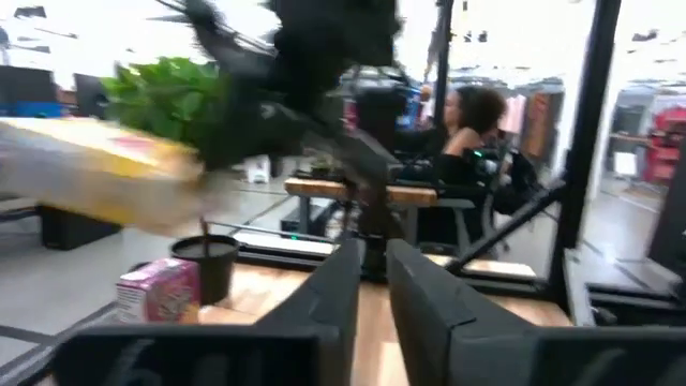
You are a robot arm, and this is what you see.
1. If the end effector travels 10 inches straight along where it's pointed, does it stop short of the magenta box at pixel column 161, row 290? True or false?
false
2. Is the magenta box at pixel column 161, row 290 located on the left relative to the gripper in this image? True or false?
true
